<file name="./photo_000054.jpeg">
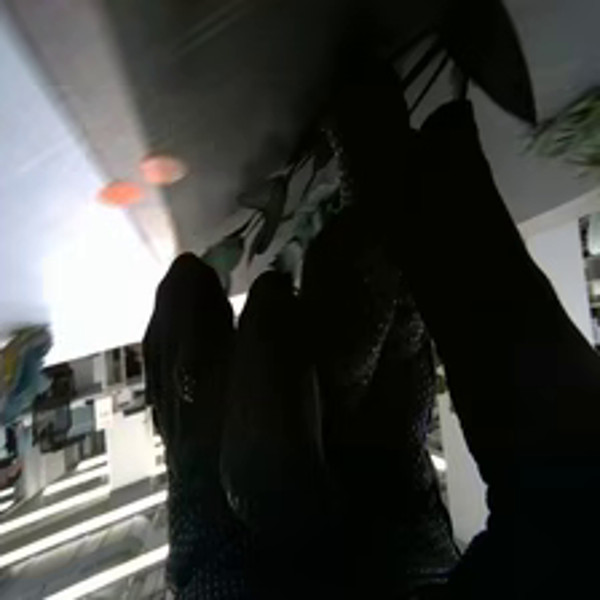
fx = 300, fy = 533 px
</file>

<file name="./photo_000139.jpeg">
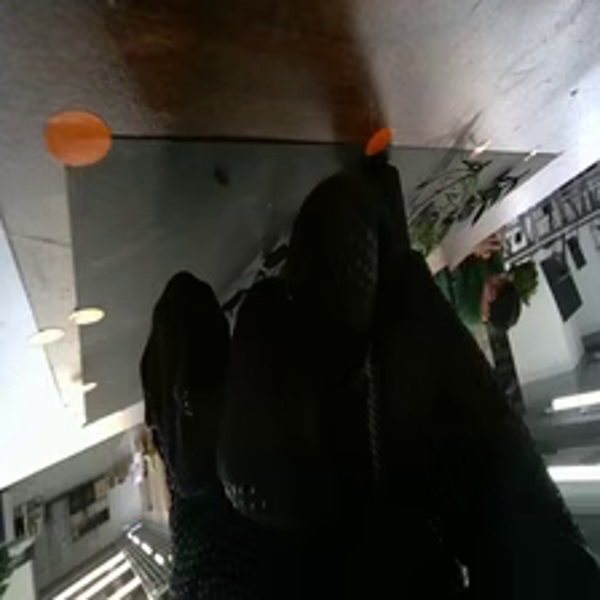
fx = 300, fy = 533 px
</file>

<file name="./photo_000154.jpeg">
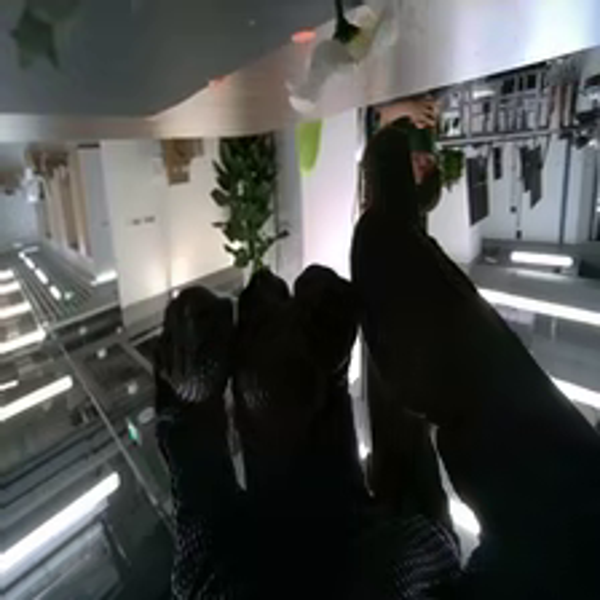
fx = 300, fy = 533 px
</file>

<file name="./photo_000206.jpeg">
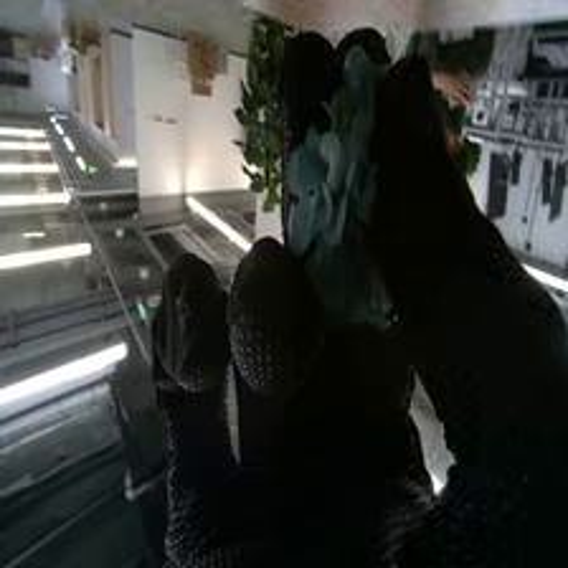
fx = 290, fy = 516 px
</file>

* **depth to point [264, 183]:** 2.925 m
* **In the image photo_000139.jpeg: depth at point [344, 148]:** 0.128 m
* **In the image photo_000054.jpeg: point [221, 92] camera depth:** 0.081 m
